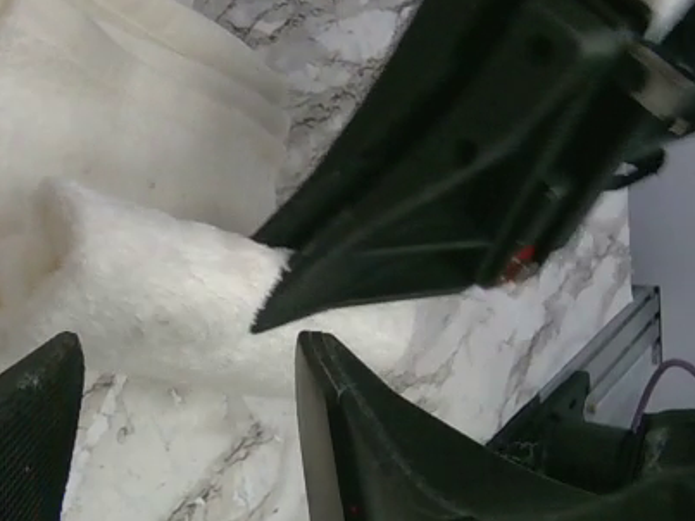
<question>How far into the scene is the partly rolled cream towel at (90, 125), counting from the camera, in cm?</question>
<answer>25.3 cm</answer>
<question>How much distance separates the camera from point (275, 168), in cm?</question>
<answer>33.8 cm</answer>
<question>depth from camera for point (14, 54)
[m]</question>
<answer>0.227 m</answer>
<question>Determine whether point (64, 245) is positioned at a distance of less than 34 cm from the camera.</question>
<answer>Yes</answer>
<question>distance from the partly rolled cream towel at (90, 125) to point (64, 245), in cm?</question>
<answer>8.6 cm</answer>
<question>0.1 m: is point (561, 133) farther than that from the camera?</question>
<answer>Yes</answer>
